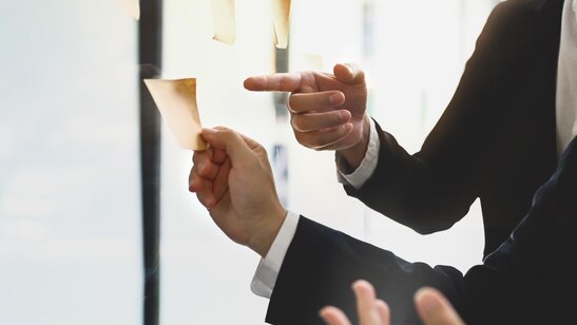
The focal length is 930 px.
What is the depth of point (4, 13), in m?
1.016
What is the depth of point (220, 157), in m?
0.932
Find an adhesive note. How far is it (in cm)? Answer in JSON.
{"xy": [223, 6], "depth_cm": 107.7}
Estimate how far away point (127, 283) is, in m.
1.156
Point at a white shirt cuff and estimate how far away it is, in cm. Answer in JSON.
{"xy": [274, 257], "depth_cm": 89.6}
